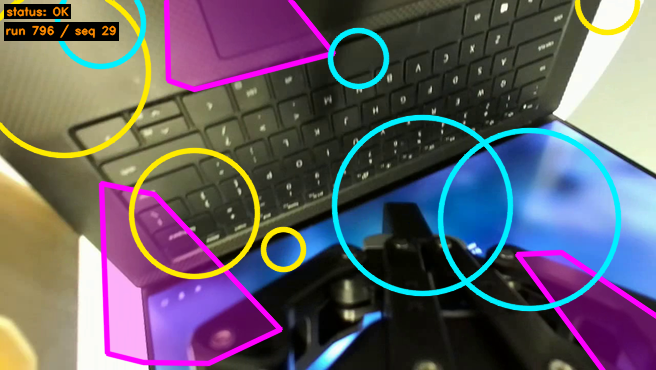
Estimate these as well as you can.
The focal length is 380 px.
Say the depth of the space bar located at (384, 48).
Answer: approx. 7.8 inches
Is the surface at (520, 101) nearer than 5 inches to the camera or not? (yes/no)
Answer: no
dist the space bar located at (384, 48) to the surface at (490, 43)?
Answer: approx. 3.0 inches
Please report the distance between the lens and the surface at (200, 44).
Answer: approx. 6.2 inches
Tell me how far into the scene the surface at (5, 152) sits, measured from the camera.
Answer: approx. 5.9 inches
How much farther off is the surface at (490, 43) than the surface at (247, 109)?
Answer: approx. 1.7 inches
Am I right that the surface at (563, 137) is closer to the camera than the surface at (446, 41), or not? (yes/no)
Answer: no
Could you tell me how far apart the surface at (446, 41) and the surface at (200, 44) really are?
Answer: approx. 5.3 inches
